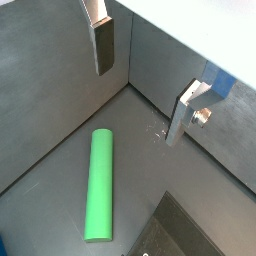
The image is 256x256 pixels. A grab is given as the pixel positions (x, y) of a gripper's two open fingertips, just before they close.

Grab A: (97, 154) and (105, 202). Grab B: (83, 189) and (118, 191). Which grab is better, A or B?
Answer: B

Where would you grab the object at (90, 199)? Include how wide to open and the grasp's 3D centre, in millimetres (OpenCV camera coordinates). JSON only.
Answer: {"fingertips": [[83, 182], [118, 181]], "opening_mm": 64, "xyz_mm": [-44, 72, 288]}

